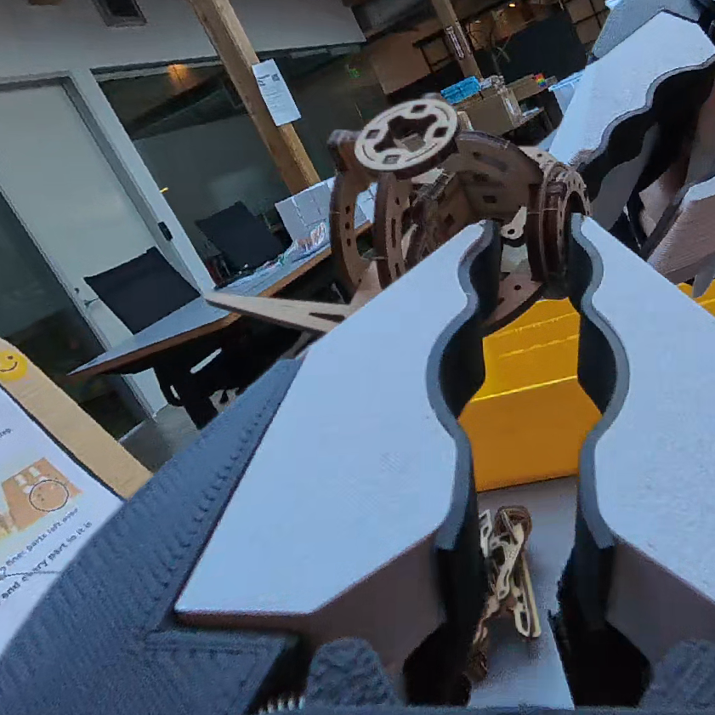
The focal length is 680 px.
Which would the camera see as farther away: the spot at (655, 491) or the spot at (4, 288)?
Options: the spot at (655, 491) | the spot at (4, 288)
=> the spot at (4, 288)
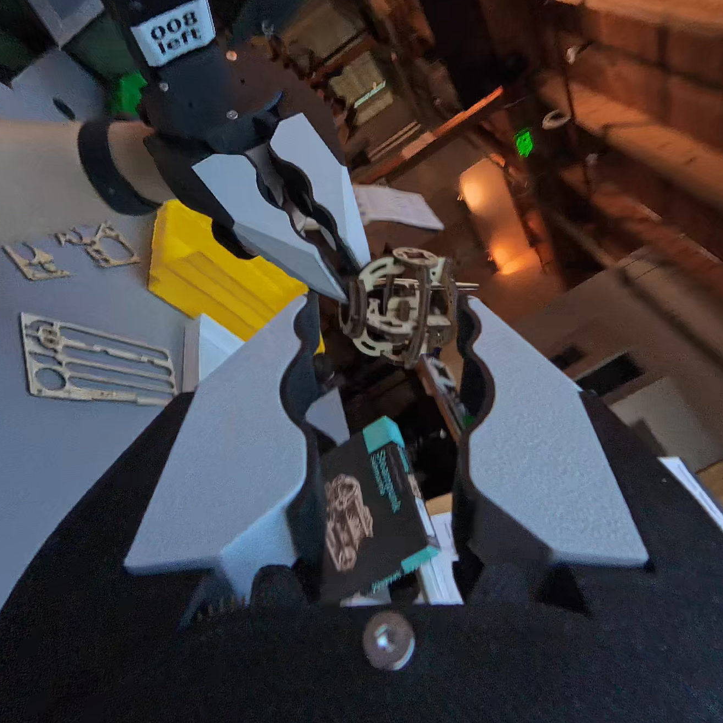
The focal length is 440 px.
Which would the camera see as farther away: the spot at (487, 676) or the spot at (703, 359)?
Options: the spot at (487, 676) | the spot at (703, 359)
=> the spot at (703, 359)
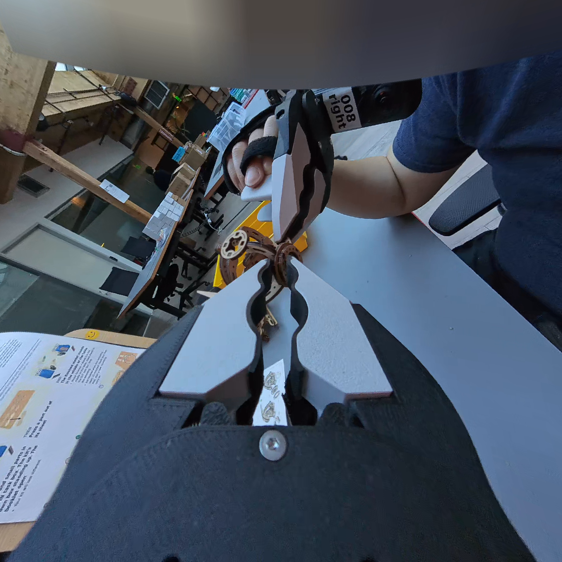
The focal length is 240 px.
Which would the camera see as farther away: the spot at (36, 319) or the spot at (163, 447)?
Options: the spot at (36, 319) | the spot at (163, 447)
=> the spot at (36, 319)
